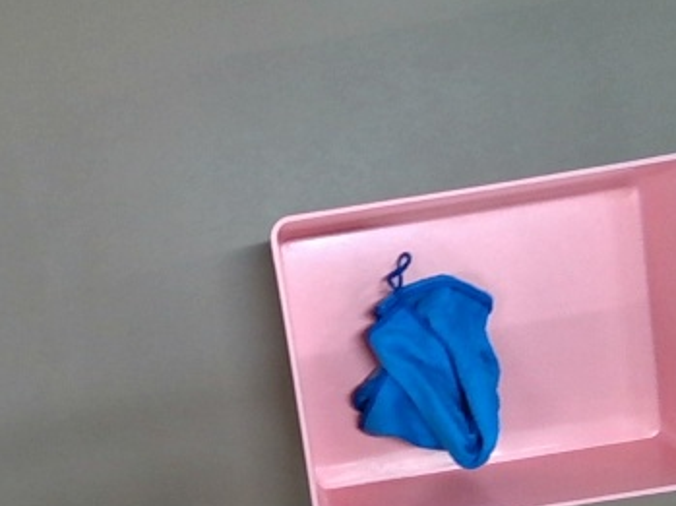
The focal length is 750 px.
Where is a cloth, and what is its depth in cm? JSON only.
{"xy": [432, 388], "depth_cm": 58.7}
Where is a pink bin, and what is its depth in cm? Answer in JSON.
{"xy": [605, 264], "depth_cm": 61.6}
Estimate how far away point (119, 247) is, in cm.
62.2
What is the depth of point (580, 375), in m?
0.629
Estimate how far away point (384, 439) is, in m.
0.639
